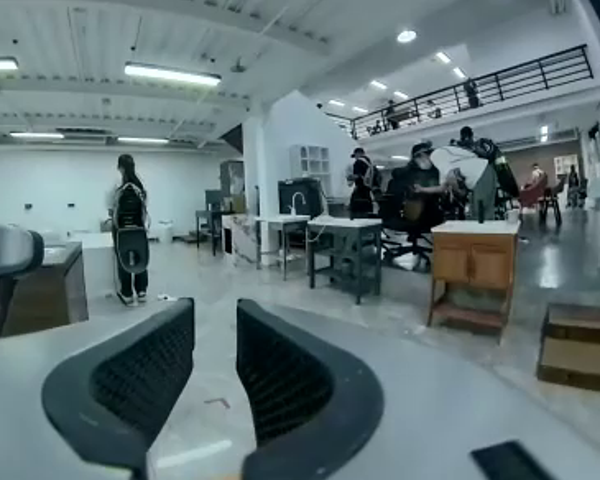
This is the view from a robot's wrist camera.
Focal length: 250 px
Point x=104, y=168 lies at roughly 3.88 meters from the camera.
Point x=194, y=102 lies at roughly 3.30 meters from the camera.
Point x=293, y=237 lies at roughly 3.96 meters from the camera.
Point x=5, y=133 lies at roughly 2.36 meters from the camera.
